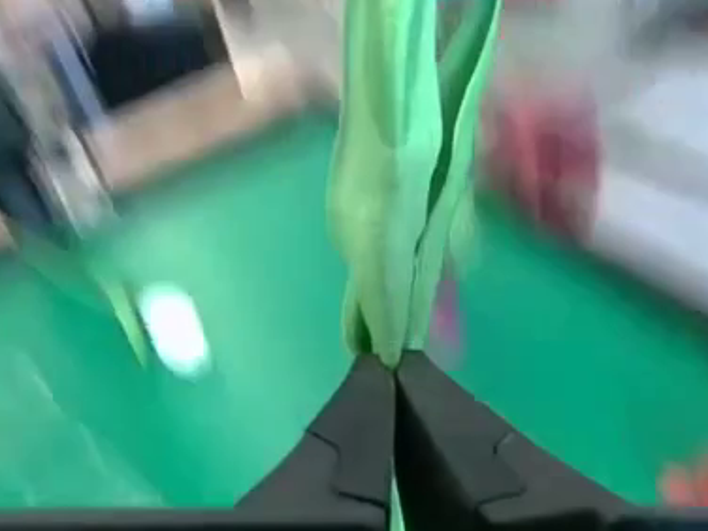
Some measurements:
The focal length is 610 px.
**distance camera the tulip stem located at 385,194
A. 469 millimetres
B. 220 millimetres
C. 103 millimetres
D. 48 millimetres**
C

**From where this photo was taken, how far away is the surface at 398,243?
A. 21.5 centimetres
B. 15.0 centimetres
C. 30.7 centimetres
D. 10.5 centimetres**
D

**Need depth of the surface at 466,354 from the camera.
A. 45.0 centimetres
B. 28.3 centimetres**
A

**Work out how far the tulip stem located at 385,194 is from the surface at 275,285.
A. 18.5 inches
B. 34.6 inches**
A

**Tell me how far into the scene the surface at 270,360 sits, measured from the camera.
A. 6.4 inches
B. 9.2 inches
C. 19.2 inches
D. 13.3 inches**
C

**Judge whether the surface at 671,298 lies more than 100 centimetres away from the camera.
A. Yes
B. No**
B

